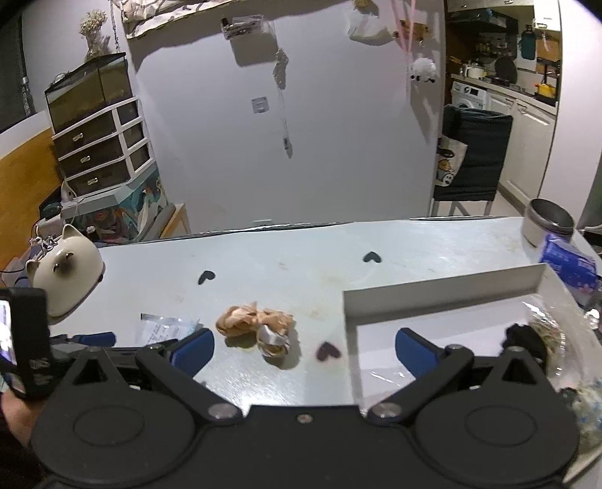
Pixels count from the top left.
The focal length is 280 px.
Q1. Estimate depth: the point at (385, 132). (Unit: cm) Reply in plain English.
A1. Around 94 centimeters.

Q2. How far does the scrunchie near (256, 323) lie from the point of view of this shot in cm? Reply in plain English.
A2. Its depth is about 32 centimeters.

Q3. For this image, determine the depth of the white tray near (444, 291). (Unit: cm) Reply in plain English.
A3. Maybe 32 centimeters.

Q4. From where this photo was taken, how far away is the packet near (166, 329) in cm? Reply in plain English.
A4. Roughly 34 centimeters.

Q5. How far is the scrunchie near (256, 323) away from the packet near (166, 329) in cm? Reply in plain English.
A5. Around 14 centimeters, point to point.

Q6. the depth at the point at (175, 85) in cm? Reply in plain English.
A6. It's 80 centimeters away.

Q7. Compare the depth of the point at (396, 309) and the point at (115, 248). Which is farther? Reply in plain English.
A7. The point at (115, 248) is farther.

